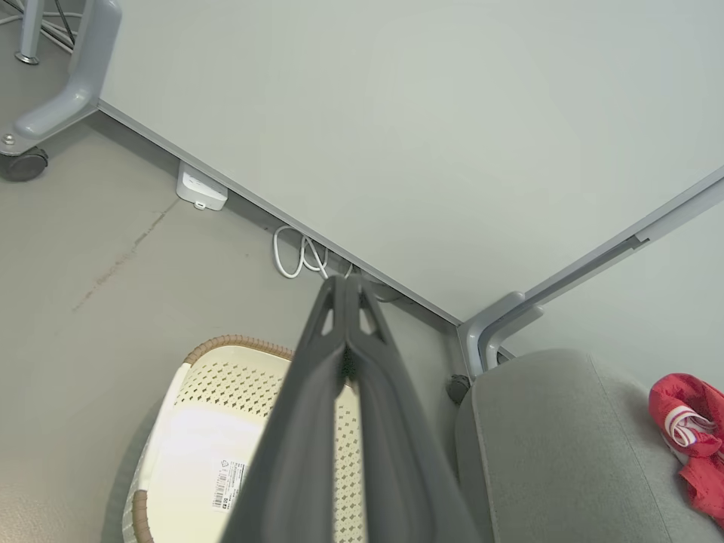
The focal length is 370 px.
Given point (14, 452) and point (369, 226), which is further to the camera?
point (369, 226)

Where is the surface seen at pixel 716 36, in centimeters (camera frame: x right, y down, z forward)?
(51.5, -34.0, 49.8)

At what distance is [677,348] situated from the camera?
0.968 meters

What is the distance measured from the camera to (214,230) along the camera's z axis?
0.702 metres

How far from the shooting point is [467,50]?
1.735 feet

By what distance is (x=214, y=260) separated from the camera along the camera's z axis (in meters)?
0.662

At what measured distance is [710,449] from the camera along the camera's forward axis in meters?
0.461

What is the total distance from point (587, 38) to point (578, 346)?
0.755 m

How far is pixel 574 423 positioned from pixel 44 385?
0.692 metres

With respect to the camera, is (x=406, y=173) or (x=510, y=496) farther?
(x=406, y=173)

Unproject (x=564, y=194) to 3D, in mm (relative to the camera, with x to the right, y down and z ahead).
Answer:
(378, -143, 684)

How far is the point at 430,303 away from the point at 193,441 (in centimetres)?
59.6

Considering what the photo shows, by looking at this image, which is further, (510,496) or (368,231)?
(368,231)

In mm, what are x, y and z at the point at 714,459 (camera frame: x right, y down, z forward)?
(473, 253, 481)

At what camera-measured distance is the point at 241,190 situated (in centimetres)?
70.8

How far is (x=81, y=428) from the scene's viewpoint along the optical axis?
15.93 inches

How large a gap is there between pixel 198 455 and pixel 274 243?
1.431 feet

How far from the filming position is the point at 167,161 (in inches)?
28.56

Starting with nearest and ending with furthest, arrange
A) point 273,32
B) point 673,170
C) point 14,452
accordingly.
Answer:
point 14,452 → point 273,32 → point 673,170

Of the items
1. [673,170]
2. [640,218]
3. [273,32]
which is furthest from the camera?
[640,218]

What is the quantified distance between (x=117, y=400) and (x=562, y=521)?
585mm

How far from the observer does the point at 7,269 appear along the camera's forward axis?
442 millimetres

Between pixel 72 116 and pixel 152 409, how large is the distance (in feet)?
1.553
